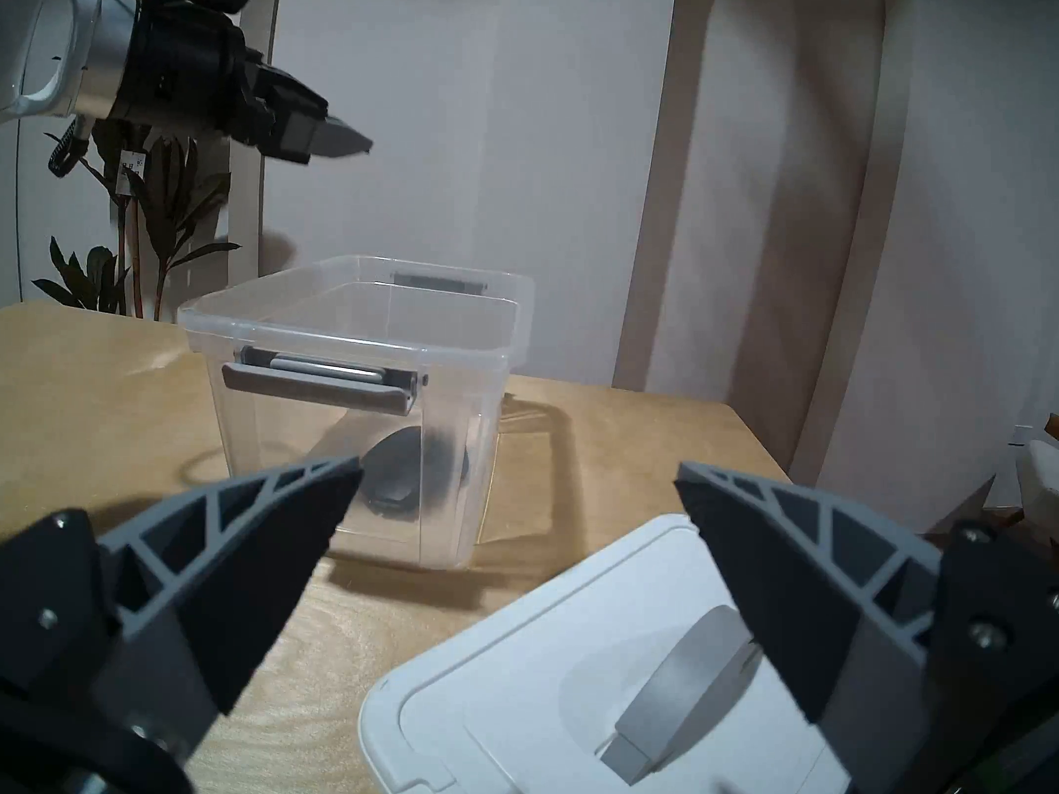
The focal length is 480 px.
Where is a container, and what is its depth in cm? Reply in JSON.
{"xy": [369, 358], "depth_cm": 23.7}
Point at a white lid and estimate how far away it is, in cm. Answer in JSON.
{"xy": [496, 722], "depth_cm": 20.2}
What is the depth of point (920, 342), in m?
1.474
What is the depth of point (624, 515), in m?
0.395
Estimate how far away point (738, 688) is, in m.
0.227
